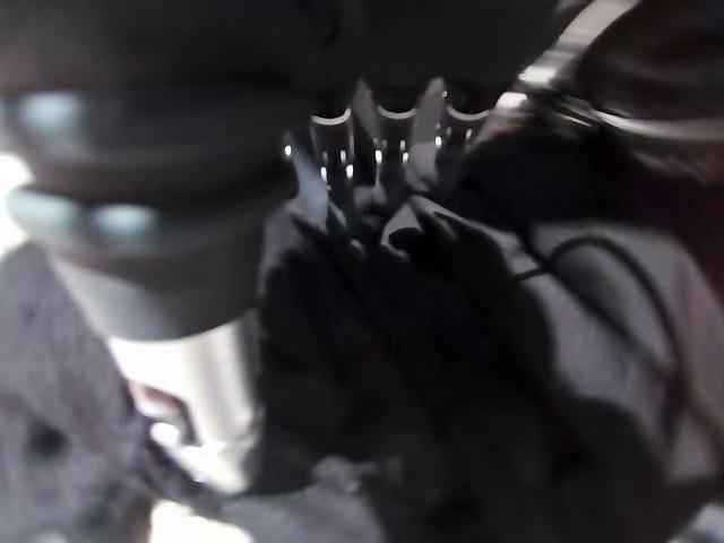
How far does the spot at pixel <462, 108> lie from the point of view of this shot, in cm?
Depth: 11.3 centimeters.
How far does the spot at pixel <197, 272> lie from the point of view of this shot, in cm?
Roughly 6.1 centimeters from the viewpoint.
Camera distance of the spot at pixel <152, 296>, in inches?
It's about 2.4 inches away.
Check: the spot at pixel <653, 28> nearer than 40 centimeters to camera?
Yep
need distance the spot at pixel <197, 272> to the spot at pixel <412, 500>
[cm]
It comes to 11.3 centimeters.
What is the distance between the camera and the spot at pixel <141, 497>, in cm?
11.6 centimeters from the camera.
